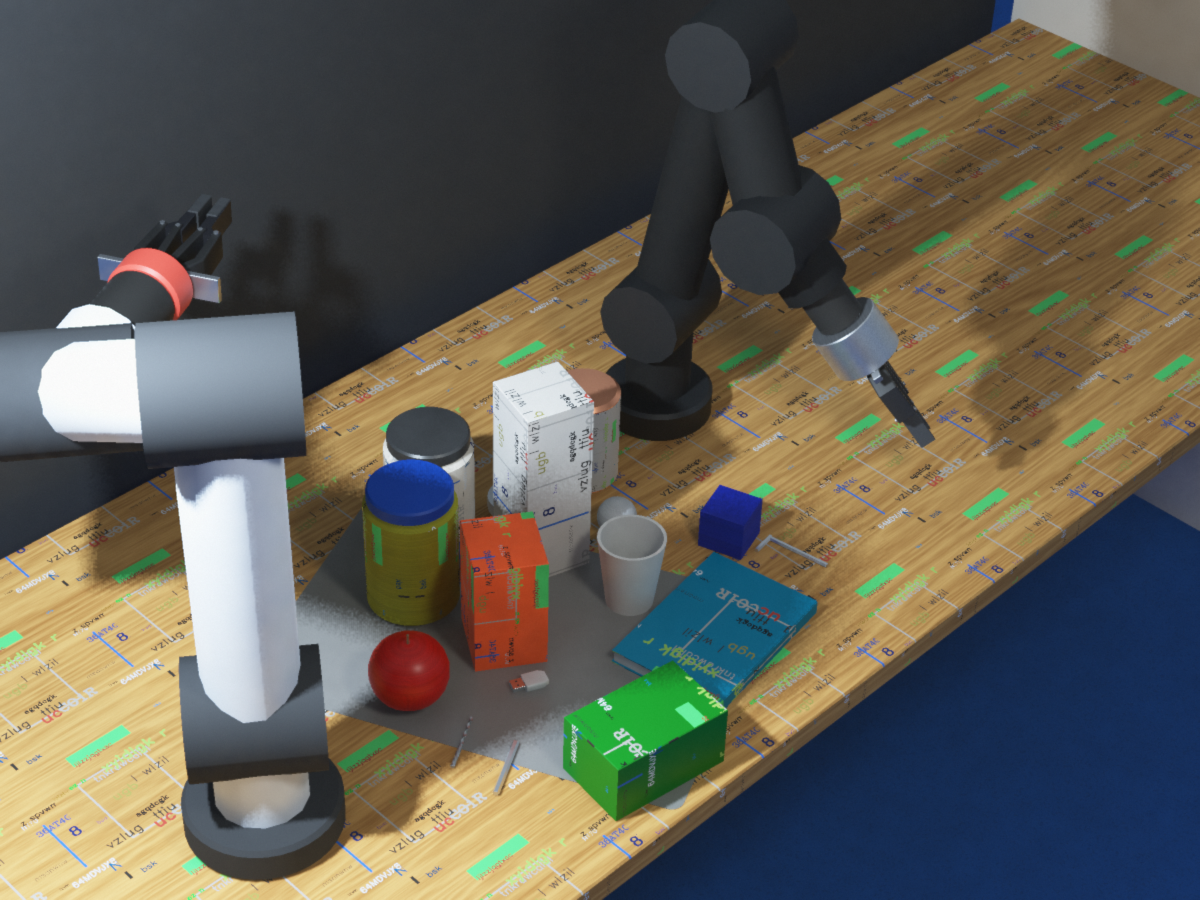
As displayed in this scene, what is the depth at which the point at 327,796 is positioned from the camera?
1.900 m

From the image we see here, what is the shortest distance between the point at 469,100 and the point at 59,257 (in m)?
0.524

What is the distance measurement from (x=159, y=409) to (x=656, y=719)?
0.577 m

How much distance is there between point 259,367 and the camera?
1.576 meters

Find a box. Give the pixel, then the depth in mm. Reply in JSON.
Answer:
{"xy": [644, 739], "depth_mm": 1919}

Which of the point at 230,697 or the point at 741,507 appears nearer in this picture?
the point at 230,697

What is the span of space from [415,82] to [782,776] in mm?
1039

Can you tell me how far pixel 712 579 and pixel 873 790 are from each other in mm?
797

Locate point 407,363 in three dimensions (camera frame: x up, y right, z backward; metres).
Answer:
(0.094, -0.209, -2.437)

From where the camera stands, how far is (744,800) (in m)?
2.831

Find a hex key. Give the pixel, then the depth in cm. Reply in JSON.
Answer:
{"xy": [790, 549], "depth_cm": 221.1}

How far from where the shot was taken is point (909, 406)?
2157mm

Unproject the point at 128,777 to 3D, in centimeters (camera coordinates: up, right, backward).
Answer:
(-28.5, -41.1, -195.8)

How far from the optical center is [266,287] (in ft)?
7.691

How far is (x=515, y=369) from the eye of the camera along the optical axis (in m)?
2.434

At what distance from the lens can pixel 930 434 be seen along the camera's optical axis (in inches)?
86.39

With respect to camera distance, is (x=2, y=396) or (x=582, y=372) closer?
(x=2, y=396)

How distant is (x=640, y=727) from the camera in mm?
1930
